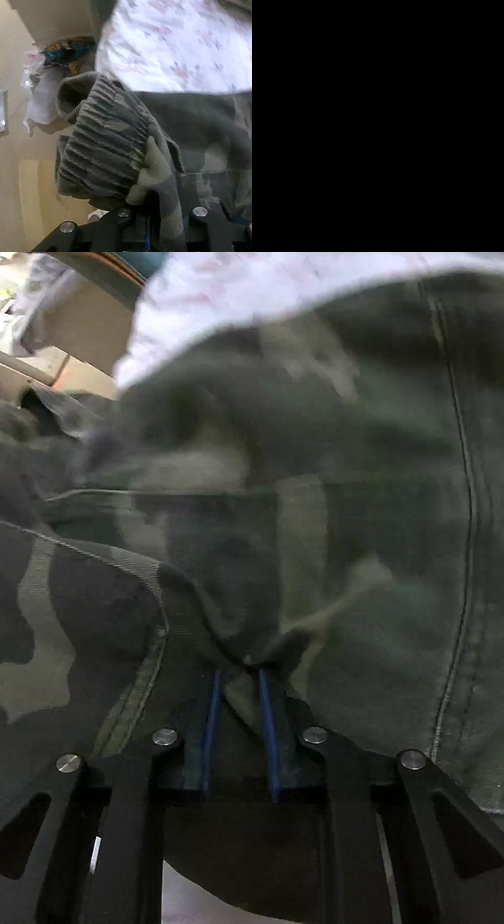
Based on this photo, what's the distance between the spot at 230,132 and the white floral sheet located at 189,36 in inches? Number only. 8.1
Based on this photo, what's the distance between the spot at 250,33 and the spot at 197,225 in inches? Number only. 16.1
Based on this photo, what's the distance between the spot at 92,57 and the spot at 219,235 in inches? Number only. 29.2
